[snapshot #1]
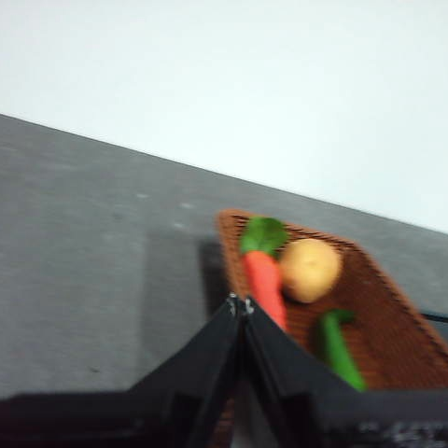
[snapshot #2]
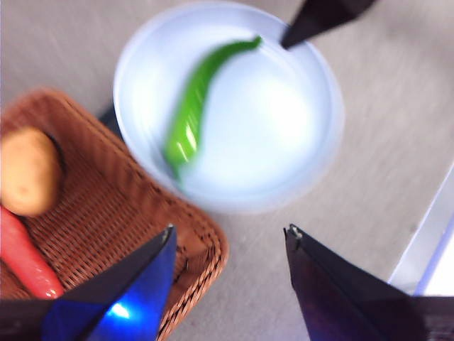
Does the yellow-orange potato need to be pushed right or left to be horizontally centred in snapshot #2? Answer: Right.
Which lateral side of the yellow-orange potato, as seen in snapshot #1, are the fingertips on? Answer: Left.
